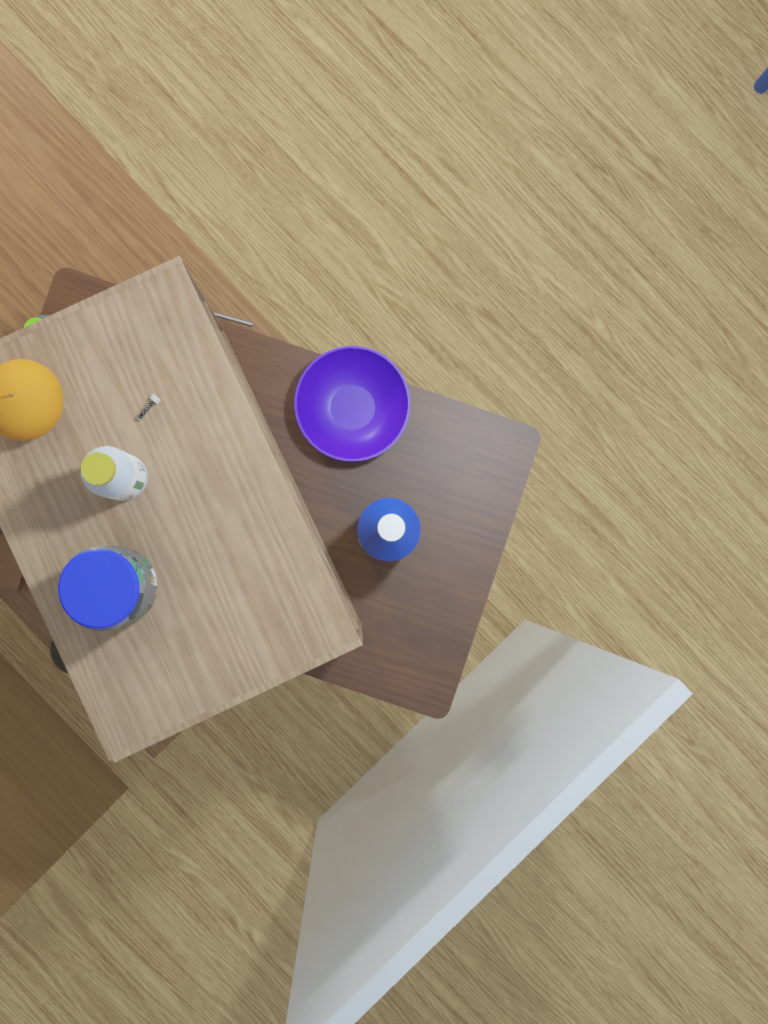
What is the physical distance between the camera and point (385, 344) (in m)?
2.509

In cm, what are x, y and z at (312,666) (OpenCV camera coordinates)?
(-7.3, 15.7, 136.2)

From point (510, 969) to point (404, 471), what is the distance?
1147 millimetres

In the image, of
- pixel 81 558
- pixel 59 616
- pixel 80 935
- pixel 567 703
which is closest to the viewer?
pixel 81 558

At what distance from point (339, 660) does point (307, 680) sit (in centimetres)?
71.4

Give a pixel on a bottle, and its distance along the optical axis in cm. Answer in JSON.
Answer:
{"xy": [389, 529], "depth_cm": 149.2}

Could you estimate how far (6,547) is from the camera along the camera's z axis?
5.771 feet

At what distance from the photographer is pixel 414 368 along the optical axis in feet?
8.231

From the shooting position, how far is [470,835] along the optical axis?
1.441 metres

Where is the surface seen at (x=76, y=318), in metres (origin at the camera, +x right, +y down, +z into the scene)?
(-0.315, -0.198, 1.370)

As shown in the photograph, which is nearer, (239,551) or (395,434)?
(239,551)

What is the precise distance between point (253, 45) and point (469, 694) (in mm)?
1277

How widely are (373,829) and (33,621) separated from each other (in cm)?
57.1

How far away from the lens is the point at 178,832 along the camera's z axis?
2.473 m

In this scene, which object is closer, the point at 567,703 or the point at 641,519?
the point at 567,703

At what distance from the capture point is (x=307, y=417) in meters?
1.771

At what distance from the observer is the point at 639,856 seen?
2487 millimetres

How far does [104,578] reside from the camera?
4.113ft
